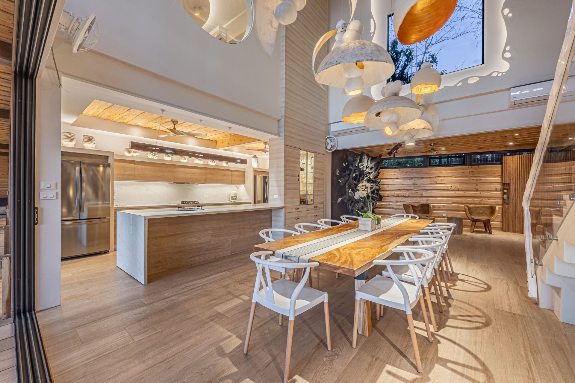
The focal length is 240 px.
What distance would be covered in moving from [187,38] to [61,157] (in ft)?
9.78

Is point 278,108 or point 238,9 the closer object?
point 238,9

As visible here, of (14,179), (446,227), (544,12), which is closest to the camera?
(14,179)

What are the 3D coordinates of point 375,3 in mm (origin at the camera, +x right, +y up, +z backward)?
(2147, 4583, -5910)

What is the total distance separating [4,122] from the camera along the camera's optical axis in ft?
11.0

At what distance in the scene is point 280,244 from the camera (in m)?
2.26

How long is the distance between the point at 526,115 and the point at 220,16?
5.16 meters

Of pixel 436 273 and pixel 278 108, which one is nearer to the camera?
pixel 436 273

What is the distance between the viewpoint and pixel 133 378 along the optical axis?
5.16 ft

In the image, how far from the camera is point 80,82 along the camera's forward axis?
2.66 meters

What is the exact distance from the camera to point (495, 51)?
4.53 metres

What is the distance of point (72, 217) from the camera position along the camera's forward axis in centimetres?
409

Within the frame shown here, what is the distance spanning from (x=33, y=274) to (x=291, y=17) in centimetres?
329

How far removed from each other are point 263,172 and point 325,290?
5760 millimetres

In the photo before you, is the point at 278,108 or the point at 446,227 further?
the point at 278,108

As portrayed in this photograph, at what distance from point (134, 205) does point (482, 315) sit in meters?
6.60

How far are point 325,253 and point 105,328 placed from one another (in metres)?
2.03

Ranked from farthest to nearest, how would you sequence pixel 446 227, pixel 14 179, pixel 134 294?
1. pixel 446 227
2. pixel 134 294
3. pixel 14 179

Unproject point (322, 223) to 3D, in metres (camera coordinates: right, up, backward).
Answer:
(0.55, -0.50, -3.81)

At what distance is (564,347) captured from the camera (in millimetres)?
1909

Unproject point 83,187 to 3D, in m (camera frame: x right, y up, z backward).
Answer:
(-3.52, 0.06, -4.20)

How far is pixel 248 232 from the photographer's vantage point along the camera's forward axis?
16.0 ft

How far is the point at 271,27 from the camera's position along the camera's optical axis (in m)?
2.45
